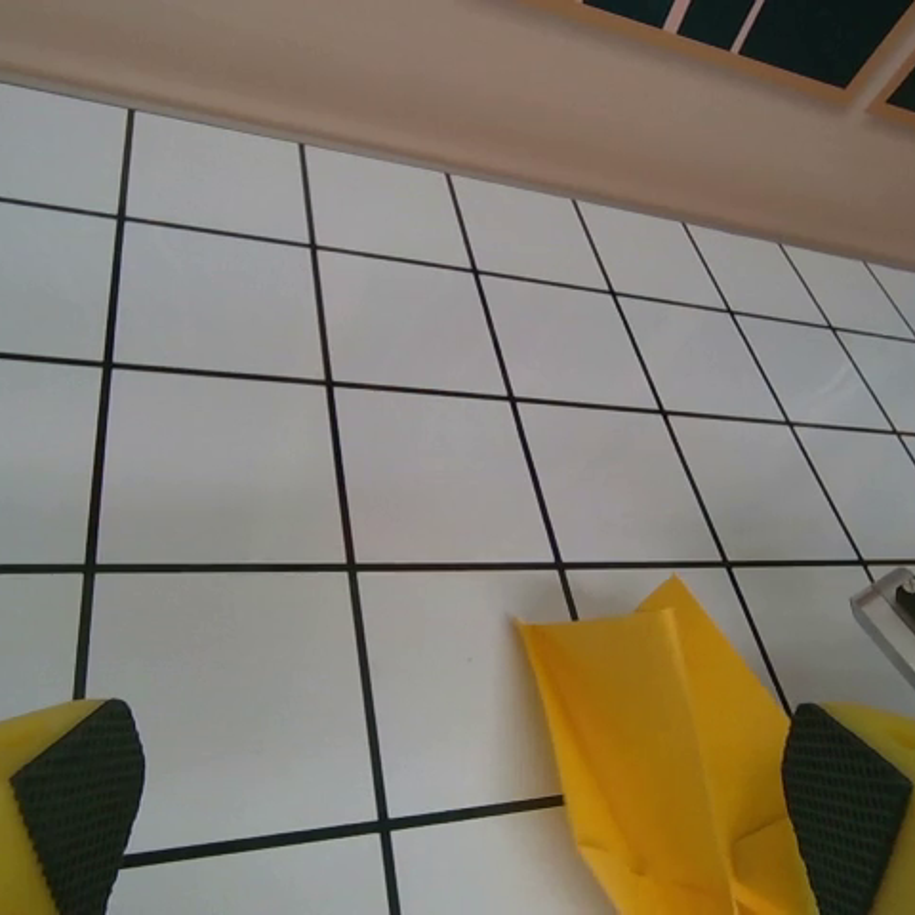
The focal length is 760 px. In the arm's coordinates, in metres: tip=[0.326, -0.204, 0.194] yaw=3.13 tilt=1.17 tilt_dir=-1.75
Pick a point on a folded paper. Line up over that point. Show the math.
Folded paper: pixel (666, 744)
Where the gripper would land: below the image
Error right in the image ≈ 0.125 m
Error up in the image ≈ 0.054 m
Image right, in the arm's axes = (cos(yaw), sin(yaw)) = (cos(3.13), sin(3.13)) = (-1.000, 0.012)
Image up, in the arm's axes = (-sin(yaw), cos(yaw)) = (-0.012, -1.000)
Move = error right × image right + error up × image up = 0.125 × (-1.000, 0.012) + 0.054 × (-0.012, -1.000) = (-0.126, -0.052) m
Goal = tip + move = (0.326, -0.204) + (-0.126, -0.052) = (0.200, -0.256) m
Distance to move = √((-0.126)² + (-0.052)²) = 0.136 m
Lined up already (within 0.02 m)? 0.136 ≥ 0.02, so no
